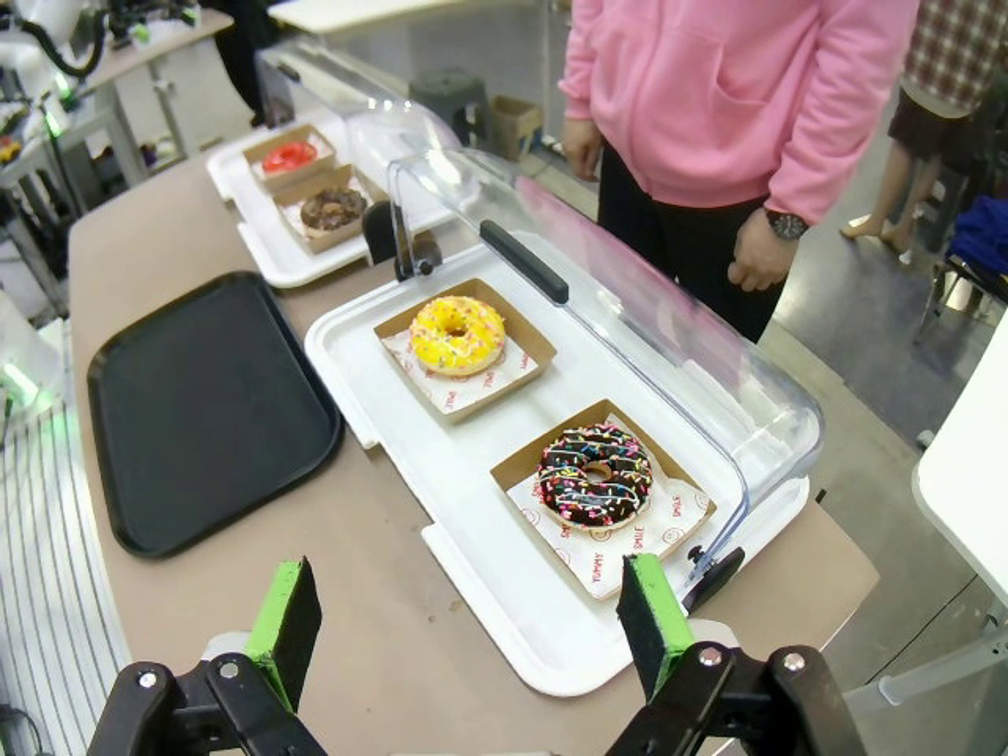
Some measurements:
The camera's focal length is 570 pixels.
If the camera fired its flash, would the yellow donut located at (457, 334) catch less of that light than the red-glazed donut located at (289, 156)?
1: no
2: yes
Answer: 1
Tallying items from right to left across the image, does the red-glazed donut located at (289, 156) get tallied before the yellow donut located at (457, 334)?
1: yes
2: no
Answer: 2
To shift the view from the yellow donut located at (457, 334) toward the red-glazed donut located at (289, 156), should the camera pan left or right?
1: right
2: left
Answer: 2
